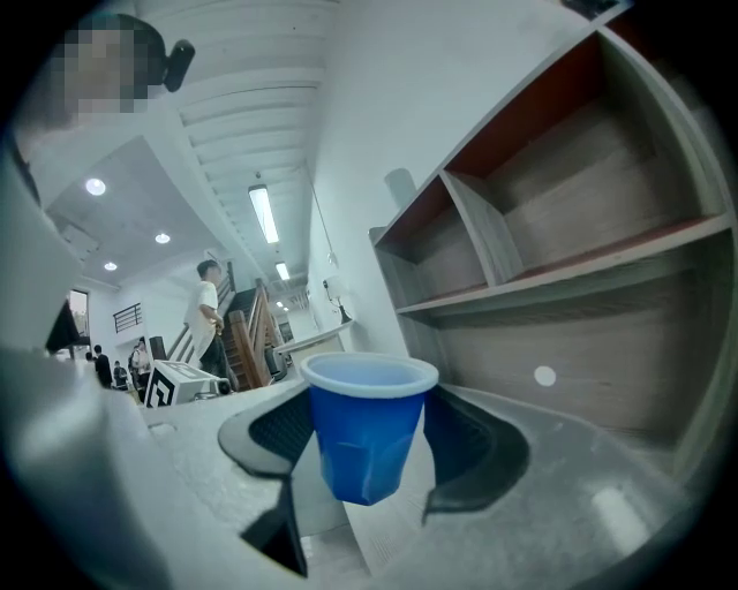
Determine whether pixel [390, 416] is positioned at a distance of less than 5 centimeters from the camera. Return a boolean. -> False
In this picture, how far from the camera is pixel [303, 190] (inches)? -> That's 81.8 inches.
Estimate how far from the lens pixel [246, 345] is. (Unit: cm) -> I'd estimate 186.5 centimeters.
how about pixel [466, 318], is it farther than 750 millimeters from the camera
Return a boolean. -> False
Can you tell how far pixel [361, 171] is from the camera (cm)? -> Roughly 73.3 centimeters.
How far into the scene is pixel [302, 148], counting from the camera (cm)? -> Somewhere near 148.4 centimeters.
